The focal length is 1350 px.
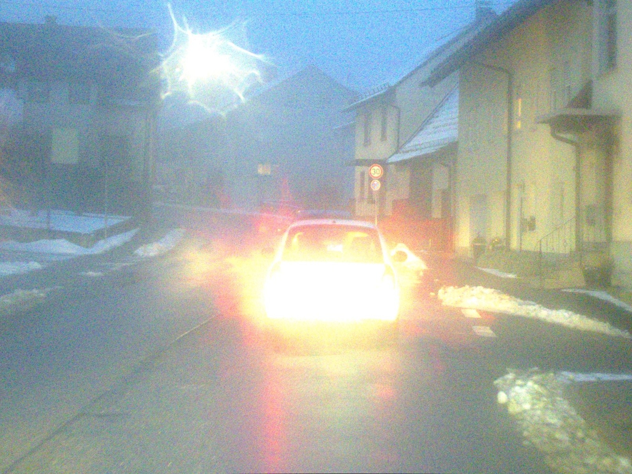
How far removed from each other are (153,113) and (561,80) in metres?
35.8

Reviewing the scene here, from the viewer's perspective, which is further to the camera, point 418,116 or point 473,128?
point 418,116

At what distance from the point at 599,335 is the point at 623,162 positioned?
8.26 m

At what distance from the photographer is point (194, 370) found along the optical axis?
1279cm

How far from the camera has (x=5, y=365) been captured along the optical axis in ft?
43.2

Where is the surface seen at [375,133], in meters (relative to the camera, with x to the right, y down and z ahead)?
(2.49, -4.30, 56.66)

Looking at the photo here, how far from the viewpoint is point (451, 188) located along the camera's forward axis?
49.1 m

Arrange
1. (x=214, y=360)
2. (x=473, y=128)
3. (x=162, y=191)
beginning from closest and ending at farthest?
(x=214, y=360), (x=473, y=128), (x=162, y=191)

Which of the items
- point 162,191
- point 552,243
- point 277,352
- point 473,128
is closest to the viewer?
point 277,352

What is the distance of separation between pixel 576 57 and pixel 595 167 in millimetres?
3308

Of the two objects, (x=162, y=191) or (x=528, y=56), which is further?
(x=162, y=191)

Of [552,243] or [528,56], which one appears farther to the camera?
[528,56]

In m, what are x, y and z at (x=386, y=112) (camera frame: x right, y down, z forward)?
(2.94, -5.18, 56.62)

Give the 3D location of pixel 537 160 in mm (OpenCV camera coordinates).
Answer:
(5825, -1987, 35446)

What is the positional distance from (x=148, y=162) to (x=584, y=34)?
125ft

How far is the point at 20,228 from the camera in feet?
126

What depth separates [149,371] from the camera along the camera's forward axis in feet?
41.9

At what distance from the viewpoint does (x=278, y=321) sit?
1514 cm

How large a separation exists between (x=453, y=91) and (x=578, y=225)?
26555mm

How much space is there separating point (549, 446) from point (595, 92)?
70.9 ft

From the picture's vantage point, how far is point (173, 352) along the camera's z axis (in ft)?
46.8

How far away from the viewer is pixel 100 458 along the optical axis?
27.4ft

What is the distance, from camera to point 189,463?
324 inches
